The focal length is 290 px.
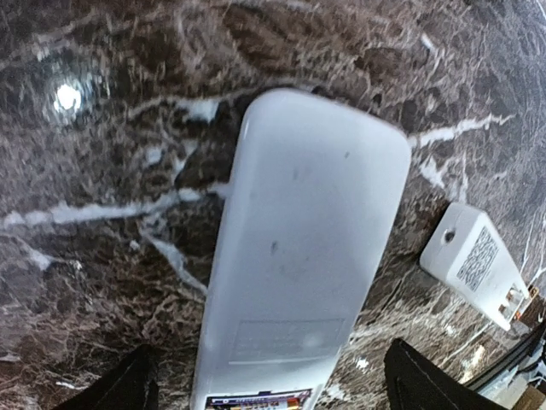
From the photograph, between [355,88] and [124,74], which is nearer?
[124,74]

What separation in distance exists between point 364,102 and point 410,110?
0.076 ft

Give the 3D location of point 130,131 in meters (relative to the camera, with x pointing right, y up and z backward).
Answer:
(-0.038, 0.021, -0.074)

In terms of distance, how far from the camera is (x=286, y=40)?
3.15 inches

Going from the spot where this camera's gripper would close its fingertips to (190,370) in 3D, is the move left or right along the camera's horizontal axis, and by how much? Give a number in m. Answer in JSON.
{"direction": "left", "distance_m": 0.033}

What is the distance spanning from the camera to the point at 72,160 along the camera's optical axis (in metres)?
0.07

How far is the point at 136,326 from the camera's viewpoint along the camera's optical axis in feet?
0.30

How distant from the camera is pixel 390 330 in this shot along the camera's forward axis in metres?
0.13

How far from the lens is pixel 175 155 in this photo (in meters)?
0.08

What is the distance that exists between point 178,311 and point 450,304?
0.15m

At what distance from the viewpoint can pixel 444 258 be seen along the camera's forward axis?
10.8 cm

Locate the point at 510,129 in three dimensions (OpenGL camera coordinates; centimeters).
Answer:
(14.4, 4.5, -12.6)

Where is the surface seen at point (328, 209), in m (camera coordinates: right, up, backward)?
(0.017, -0.001, -0.079)

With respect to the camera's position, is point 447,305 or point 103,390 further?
point 447,305

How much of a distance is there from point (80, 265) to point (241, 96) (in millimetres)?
73

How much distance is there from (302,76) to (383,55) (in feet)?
0.11

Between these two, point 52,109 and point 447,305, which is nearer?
point 52,109

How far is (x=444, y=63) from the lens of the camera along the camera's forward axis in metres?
0.10

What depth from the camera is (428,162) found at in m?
0.11

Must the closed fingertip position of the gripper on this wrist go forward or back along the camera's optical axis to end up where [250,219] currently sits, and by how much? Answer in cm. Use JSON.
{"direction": "back", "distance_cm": 1.9}

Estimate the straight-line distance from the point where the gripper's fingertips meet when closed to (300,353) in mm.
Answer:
10

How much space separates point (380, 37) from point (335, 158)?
55 mm

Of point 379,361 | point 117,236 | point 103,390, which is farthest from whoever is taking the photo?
point 379,361

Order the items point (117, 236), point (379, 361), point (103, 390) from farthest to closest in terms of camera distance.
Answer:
point (379, 361) > point (117, 236) > point (103, 390)

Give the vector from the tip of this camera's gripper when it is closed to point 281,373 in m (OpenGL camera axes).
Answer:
(0.003, -0.007, -0.003)

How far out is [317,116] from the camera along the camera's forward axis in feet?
0.23

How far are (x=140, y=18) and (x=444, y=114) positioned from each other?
0.12 meters
